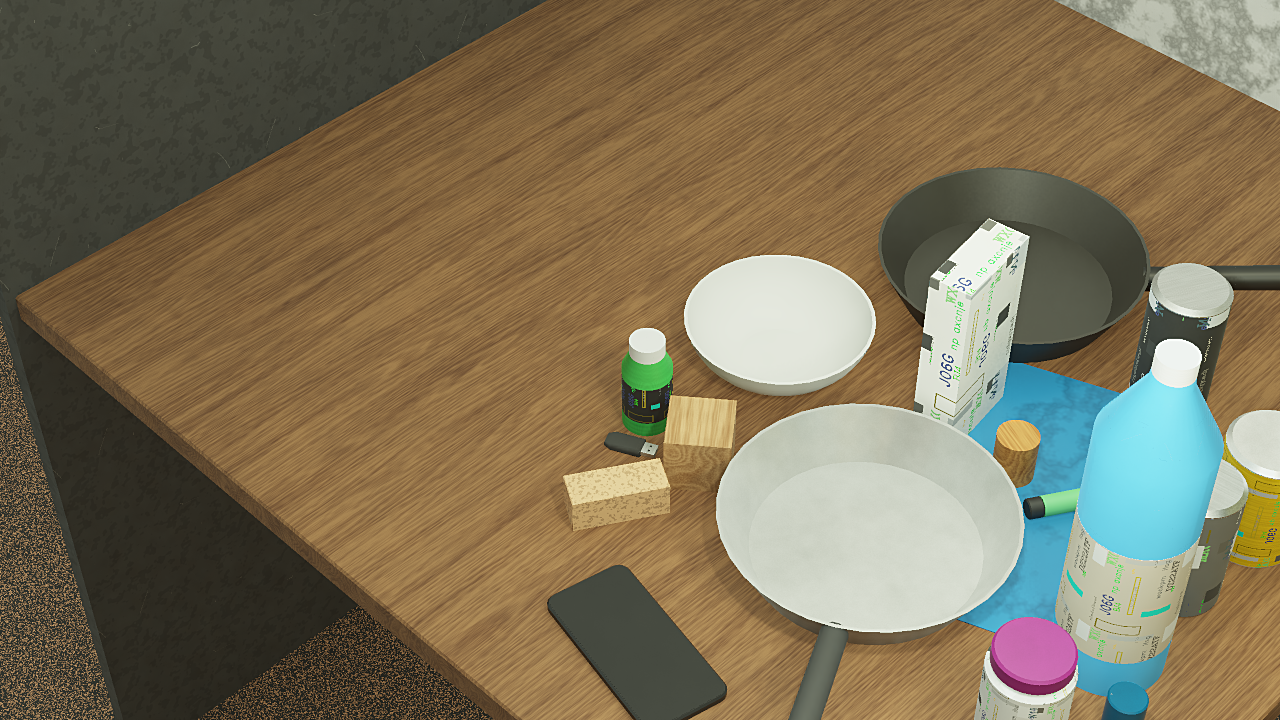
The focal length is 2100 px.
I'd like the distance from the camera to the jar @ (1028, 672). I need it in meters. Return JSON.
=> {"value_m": 1.41}
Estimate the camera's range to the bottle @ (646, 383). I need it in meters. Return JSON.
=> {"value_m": 1.72}
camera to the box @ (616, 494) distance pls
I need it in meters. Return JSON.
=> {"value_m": 1.67}
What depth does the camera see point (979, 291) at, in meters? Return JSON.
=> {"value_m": 1.63}
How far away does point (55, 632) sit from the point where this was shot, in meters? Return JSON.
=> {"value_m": 2.51}
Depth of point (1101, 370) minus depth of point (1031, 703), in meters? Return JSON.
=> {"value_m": 0.40}
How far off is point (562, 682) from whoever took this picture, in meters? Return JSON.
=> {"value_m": 1.58}
